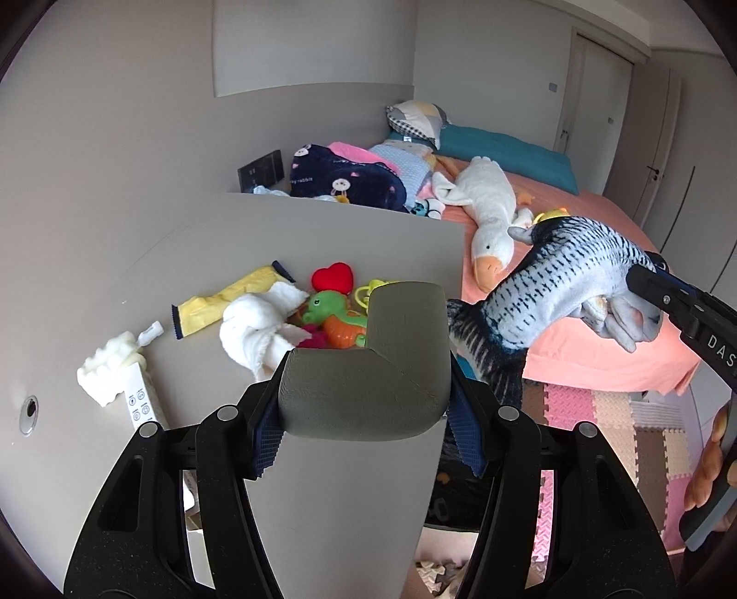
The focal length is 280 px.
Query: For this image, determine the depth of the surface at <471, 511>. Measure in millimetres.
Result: Maybe 639 millimetres.
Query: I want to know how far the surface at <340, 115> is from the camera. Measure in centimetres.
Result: 96.7 centimetres, roughly.
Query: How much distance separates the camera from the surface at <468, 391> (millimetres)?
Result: Close to 86 millimetres.
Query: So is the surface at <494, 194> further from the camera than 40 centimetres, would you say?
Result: Yep.
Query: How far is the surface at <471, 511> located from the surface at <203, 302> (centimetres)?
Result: About 89.8 centimetres apart.
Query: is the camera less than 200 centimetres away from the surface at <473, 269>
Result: Yep.
